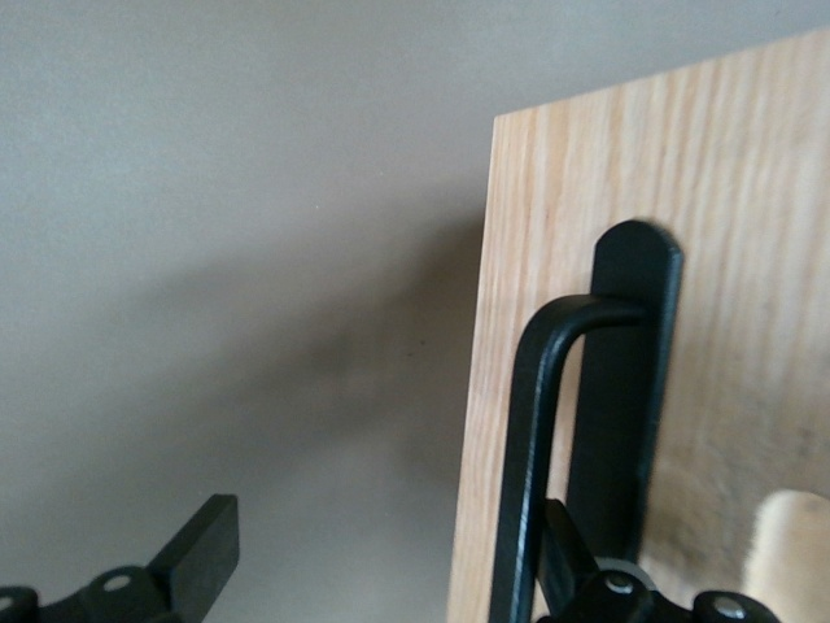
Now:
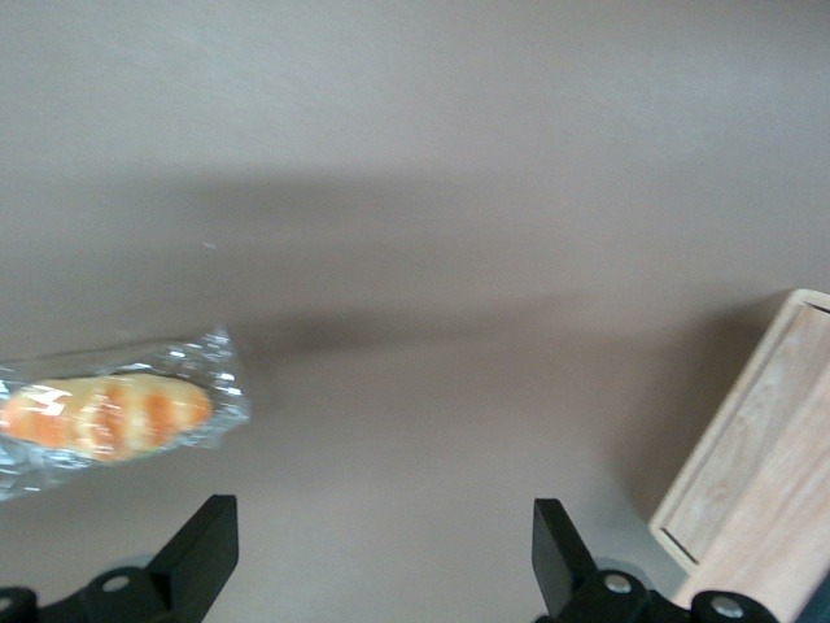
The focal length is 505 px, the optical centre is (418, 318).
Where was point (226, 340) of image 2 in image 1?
out of view
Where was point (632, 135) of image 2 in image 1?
[167, 20]
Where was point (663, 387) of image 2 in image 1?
[440, 352]
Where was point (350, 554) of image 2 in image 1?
out of view
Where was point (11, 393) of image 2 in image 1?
out of view
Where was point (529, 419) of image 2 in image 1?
[250, 463]
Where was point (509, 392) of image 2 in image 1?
[190, 440]
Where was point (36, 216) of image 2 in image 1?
out of view
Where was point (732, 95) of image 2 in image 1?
out of view
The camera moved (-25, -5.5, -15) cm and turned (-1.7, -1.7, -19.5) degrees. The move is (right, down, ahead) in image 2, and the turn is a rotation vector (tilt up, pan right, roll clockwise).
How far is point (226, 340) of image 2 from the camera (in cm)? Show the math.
In image 1: out of view, so can't triangulate
Estimated depth ≈ 38.7 cm
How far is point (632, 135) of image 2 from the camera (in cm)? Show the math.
In image 1: (167, 20)
Lens distortion: small
Corrected for the turn = (167, 20) rotated by (1.7, 1.7, 19.5) degrees = (297, -62)
Parallax in x = 297 - 632 = -335 px
Pixels from centre = 297 - 418 = -121 px
Depth = (focal length * move right - pixels from centre * move ahead) / parallax = (505 * (-25) - (-121) * (-15)) / (-335) = (-12625 - 1815) / (-335) = -14440 / (-335) = 43.1 cm
